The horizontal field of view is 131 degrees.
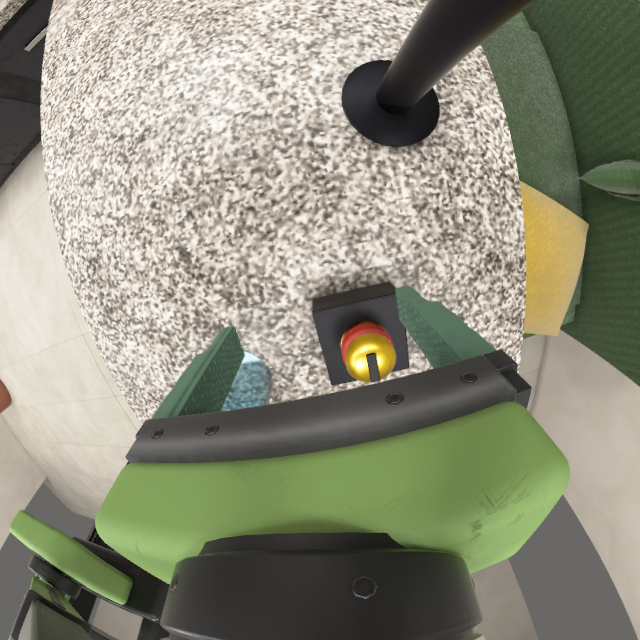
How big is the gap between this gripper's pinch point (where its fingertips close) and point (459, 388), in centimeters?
13.0

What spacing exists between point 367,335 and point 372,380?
45mm

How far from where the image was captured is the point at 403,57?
143mm

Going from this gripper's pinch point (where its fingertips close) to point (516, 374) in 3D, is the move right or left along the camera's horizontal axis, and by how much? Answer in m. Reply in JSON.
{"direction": "right", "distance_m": 0.066}

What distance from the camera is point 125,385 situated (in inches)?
15.67

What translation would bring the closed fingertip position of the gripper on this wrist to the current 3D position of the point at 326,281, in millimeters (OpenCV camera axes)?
(10, -49, 152)

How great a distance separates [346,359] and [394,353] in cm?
4.8

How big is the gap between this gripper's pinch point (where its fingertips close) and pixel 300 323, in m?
0.174

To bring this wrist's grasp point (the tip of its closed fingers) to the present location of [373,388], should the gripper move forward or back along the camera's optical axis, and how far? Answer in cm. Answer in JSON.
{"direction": "back", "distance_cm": 11.3}

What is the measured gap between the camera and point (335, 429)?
62mm

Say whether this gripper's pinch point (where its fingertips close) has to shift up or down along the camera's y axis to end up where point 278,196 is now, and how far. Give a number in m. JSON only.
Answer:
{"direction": "up", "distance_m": 0.145}

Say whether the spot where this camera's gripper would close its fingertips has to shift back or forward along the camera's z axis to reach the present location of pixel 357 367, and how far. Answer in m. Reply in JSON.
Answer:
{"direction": "forward", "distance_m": 0.081}

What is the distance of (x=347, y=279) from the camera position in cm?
33.7

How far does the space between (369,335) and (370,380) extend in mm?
45

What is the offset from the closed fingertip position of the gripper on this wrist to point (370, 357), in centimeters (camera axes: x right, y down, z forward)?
(5.0, 3.3, 7.3)

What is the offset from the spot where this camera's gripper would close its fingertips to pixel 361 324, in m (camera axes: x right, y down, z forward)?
(0.046, 0.003, 0.108)

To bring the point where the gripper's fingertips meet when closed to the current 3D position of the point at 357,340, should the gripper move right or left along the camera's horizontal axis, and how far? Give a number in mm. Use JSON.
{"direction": "right", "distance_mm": 39}

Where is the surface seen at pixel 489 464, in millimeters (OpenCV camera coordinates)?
(31, 26, 40)

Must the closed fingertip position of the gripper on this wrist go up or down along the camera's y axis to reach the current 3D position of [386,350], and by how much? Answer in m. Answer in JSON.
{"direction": "down", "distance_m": 0.027}

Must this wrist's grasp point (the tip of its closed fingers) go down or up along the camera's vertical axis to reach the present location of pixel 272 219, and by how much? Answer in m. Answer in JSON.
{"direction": "up", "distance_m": 0.119}
